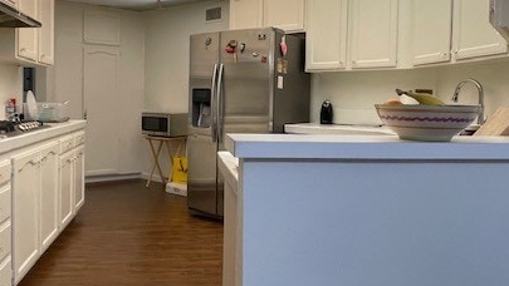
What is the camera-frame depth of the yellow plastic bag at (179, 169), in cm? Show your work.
Edges: (181, 156), (178, 183)
Real size parallel to the image plane ≈ 33.4 cm
Apparent size = √((181 − 178)² + (183 − 156)²) = 27 px
Focal length ≈ 390 px
Distance = focal length × real size ÷ apparent size = 390 × 33.4 ÷ 27 = 482.4 cm
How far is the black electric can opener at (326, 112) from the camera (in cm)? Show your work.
Edges: (326, 99), (326, 125)
Real size parallel to the image plane ≈ 24.5 cm
Apparent size = 125 − 99 = 26 px
Distance = focal length × real size ÷ apparent size = 390 × 24.5 ÷ 26 = 367.5 cm
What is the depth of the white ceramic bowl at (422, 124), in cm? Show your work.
Edges: (375, 110), (481, 111)
Real size parallel to the image plane ≈ 22.1 cm
Apparent size = √((481 − 375)² + (111 − 110)²) = 106 px
Distance = focal length × real size ÷ apparent size = 390 × 22.1 ÷ 106 = 81.3 cm
